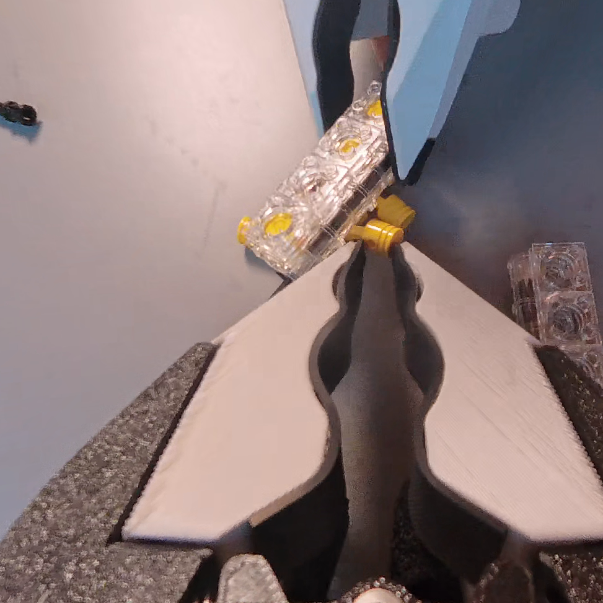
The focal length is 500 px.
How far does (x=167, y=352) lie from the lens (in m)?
0.168

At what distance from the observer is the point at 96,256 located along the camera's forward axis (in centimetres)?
18.3

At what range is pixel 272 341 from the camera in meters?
0.100

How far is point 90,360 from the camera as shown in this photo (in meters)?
0.171

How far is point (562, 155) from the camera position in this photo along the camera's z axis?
0.171m

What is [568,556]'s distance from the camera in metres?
0.057

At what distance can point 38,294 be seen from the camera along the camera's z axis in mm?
181

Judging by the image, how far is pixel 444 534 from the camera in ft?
0.230

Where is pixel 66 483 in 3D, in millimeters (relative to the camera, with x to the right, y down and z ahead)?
(-32, 26, 77)

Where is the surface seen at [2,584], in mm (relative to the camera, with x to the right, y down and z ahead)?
(-34, 33, 65)

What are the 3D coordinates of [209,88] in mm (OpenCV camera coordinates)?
(-32, -82, 201)

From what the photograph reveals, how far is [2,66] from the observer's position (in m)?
0.217
